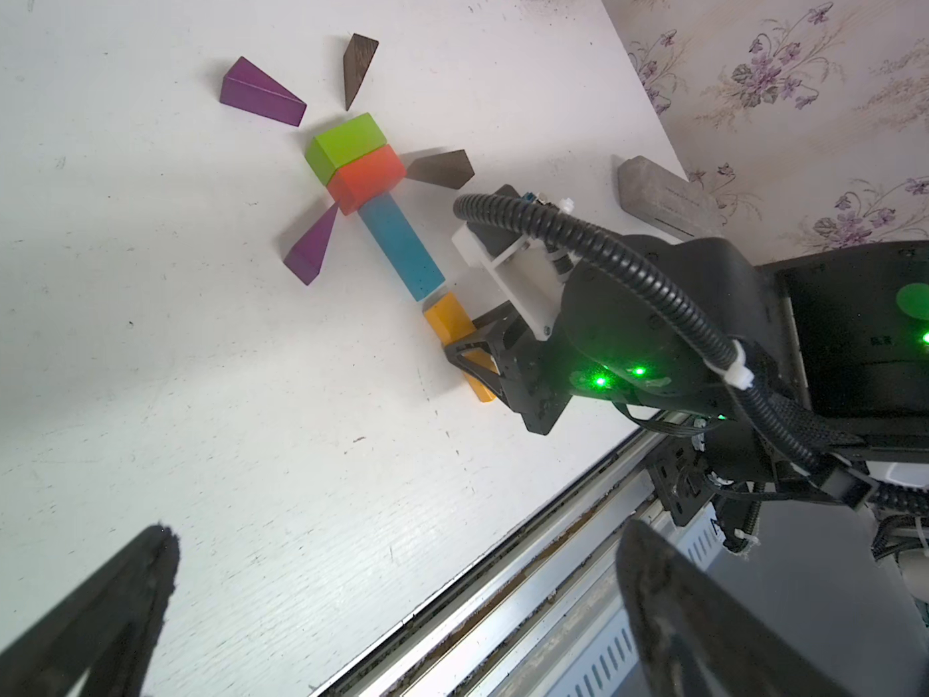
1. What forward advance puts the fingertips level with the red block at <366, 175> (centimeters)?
about 30.6 cm
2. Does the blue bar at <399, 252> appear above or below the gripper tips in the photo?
above
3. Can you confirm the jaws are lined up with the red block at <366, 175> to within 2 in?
yes
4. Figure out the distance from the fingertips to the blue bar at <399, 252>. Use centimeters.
about 29.7 cm
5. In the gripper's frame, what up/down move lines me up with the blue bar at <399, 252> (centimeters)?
down: 5.6 cm
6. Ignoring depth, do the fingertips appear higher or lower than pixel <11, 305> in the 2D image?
lower
